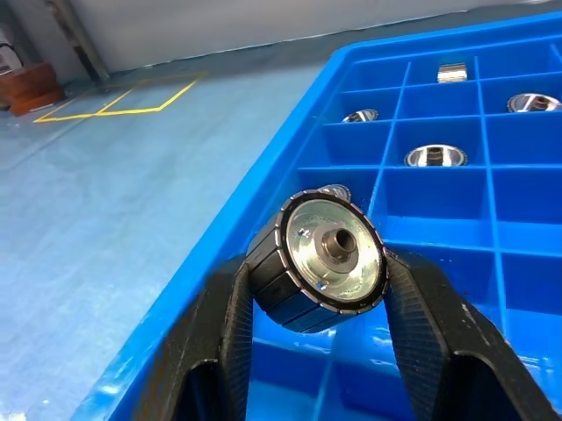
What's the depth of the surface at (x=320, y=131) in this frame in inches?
Approx. 9.6in.
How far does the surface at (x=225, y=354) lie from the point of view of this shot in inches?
Approx. 2.6in.
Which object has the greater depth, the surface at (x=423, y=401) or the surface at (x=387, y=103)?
The surface at (x=387, y=103).
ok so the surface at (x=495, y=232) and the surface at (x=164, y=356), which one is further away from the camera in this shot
The surface at (x=495, y=232).
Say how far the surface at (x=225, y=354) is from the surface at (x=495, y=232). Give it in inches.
Approx. 5.3in.
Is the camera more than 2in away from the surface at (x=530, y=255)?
Yes.
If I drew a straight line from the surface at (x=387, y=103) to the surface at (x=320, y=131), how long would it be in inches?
Approx. 2.8in.
